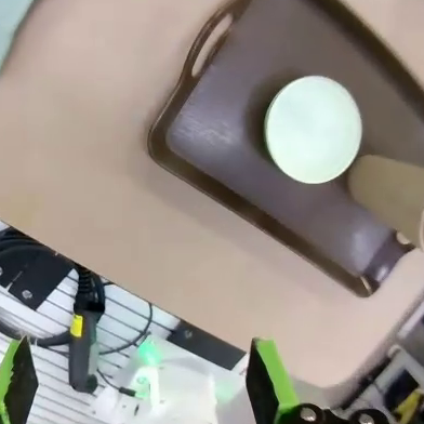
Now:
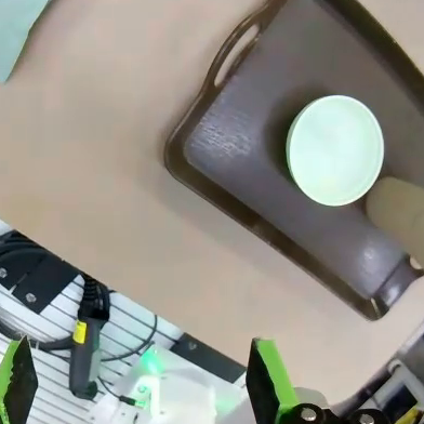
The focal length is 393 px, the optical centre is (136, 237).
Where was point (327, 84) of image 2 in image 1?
[302, 68]
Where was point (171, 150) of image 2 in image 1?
[154, 139]
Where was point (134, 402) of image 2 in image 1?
[134, 394]
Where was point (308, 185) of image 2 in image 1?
[288, 165]
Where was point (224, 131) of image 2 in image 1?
[204, 119]
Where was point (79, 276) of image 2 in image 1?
[73, 270]
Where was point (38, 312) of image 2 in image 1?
[35, 308]
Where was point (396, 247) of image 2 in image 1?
[381, 223]
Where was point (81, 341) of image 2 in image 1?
[78, 334]
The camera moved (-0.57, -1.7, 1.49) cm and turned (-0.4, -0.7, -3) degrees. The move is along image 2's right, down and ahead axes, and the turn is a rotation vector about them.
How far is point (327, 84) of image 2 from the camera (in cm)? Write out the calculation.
Match in image 1: (302, 68)
Lens distortion: too large to triangulate
Depth: about 37.9 cm
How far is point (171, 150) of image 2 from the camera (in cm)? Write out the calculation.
Match in image 1: (154, 139)
Lens distortion: small
With the camera's turn undone = (154, 139) rotated by (0.4, 0.7, 3) degrees = (164, 137)
Parallax in y = 137 - 150 = -13 px
Pixels from centre = 137 - 237 = -100 px
Depth = (focal length * move down - pixels from centre * move ahead) / parallax = (393 * (-1.7) - (-100) * 1.49) / (-13) = (-668.1 - (-149)) / (-13) = -519.1 / (-13) = 39.9 cm
